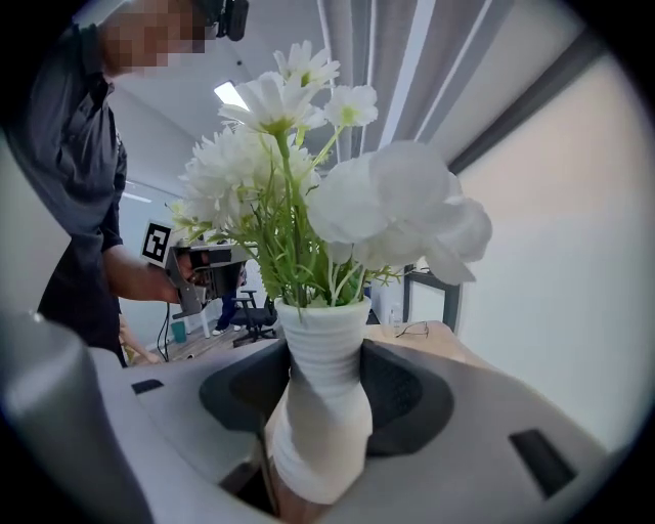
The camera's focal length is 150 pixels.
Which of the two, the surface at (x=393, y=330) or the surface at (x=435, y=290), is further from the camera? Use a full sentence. Between the surface at (x=393, y=330) and the surface at (x=435, y=290), the one lying at greater depth is the surface at (x=435, y=290).
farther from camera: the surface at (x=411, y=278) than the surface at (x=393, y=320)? yes
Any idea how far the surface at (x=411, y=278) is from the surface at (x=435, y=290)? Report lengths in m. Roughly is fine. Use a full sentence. distance from the surface at (x=411, y=278) to the surface at (x=435, y=290) is roughly 0.5 metres
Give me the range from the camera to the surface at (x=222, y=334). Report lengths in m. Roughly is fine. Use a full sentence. The range from the camera to the surface at (x=222, y=334) is 2.1 metres.
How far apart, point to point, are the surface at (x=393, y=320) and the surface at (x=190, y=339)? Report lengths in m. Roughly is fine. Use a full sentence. In the real scene, the surface at (x=393, y=320) and the surface at (x=190, y=339) are separated by 2.8 metres, point to point.
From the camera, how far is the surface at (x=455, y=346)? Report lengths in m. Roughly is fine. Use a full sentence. The scene depth at the surface at (x=455, y=346) is 0.5 metres.
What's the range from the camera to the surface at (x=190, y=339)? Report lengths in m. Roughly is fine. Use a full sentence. The scene depth at the surface at (x=190, y=339) is 1.8 metres.
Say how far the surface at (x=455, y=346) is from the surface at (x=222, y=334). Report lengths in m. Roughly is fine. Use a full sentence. A straight line from the surface at (x=455, y=346) to the surface at (x=222, y=334) would be 2.8 metres long.
